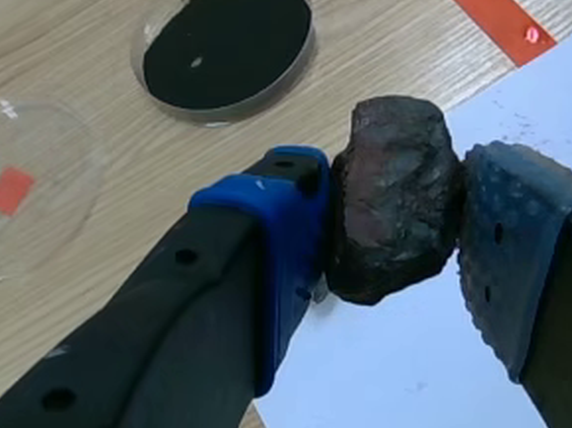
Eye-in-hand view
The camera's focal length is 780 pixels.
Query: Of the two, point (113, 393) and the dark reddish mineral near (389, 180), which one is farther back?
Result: The dark reddish mineral near (389, 180) lies farther out.
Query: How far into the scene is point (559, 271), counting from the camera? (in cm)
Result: 10.5 centimeters, roughly.
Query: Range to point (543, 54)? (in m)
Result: Approximately 0.316 meters.
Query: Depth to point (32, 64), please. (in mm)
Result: I'd estimate 391 millimeters.
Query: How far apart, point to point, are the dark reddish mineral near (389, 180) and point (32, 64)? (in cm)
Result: It's about 31.2 centimeters.
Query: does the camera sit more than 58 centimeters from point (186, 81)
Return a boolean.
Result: False
